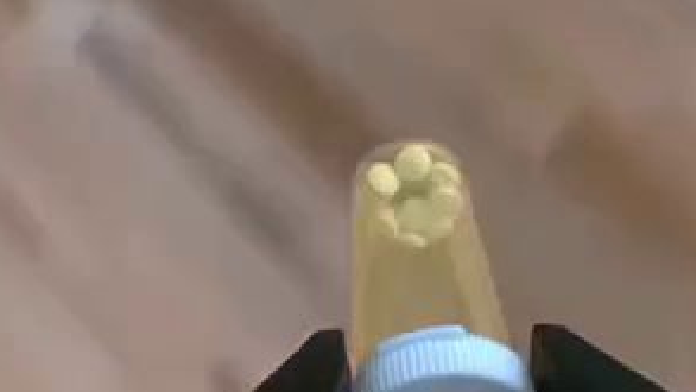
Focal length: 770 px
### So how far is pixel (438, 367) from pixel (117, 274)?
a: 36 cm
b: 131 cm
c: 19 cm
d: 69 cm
a

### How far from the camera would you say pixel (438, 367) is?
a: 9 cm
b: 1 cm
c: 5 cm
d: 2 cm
a

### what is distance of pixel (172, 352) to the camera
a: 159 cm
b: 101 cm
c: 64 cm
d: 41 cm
d

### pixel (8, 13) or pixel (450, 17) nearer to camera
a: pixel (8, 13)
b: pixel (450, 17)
b

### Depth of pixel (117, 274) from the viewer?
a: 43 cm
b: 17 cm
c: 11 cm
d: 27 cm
a

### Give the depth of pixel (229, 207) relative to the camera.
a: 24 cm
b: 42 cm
b

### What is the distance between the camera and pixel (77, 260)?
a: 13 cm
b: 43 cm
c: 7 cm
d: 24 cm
b

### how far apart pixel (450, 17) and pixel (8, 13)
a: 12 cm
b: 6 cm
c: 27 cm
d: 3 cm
c

